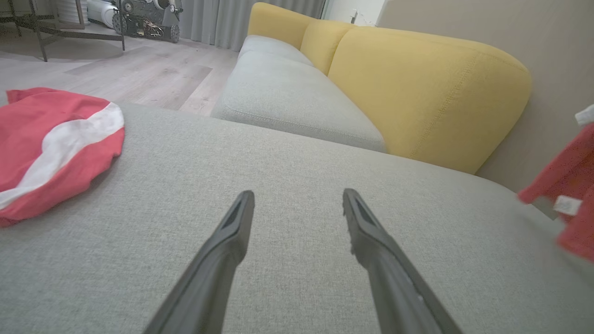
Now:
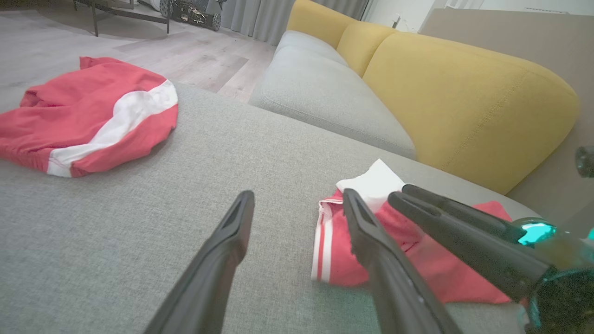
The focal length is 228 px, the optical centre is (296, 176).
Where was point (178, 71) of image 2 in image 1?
[138, 89]
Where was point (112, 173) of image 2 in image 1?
[47, 216]
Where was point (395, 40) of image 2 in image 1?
[354, 35]
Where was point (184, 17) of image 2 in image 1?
[140, 32]
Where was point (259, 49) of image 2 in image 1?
[222, 57]
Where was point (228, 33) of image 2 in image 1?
[188, 43]
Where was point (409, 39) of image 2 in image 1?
[368, 32]
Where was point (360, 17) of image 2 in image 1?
[319, 16]
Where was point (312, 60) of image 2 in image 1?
[274, 63]
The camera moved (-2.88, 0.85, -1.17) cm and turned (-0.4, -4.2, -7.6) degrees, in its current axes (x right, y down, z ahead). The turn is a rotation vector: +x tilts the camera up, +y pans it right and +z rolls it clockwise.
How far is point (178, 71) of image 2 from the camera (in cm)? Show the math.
In image 1: (138, 89)
Lens distortion: small
With the camera's turn undone = (138, 89) rotated by (0.4, 4.2, 7.6) degrees = (173, 73)
Parallax in x = 173 − 178 = -5 px, too small to triangulate
Depth by eye ≈ 141.2 cm
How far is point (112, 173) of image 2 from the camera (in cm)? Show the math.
In image 1: (47, 216)
Lens distortion: too large to triangulate
Depth by eye ≈ 21.7 cm
